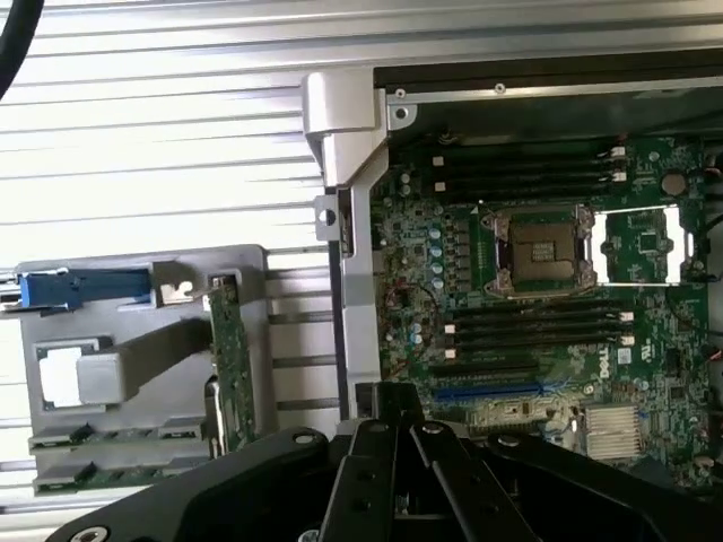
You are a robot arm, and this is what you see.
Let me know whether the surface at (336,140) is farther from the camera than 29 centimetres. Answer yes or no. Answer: No
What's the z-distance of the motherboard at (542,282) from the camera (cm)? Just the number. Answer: 37.3
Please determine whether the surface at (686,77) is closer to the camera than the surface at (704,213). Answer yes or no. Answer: Yes
